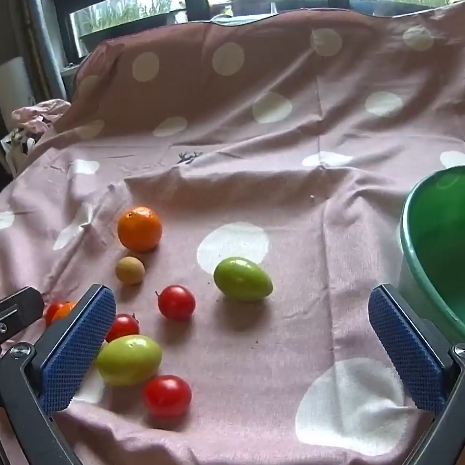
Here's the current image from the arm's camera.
> If x runs from the photo's left edge rightward, is the red tomato at <167, 395>'s x minus the green fruit at <241, 279>'s x positive? Format: JSON
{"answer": "no"}
> To bring the camera into contact with one of the green fruit at <241, 279> or the red tomato at <167, 395>, which needs more travel? Format: JSON
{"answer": "the green fruit"}
> If the camera may only move in a straight line, which of the red tomato at <167, 395> or the small round yellow-brown fruit at <129, 269> is the longer trip to bump? Format: JSON
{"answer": "the small round yellow-brown fruit"}
> If this photo were flipped left-to-right, on which side would the small round yellow-brown fruit at <129, 269> appear, left or right? Format: JSON
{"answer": "right"}
> Counting items across the picture from one side, which side, left or right, should you count from for the small round yellow-brown fruit at <129, 269> to be counted before the green fruit at <241, 279>? Format: JSON
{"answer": "left"}
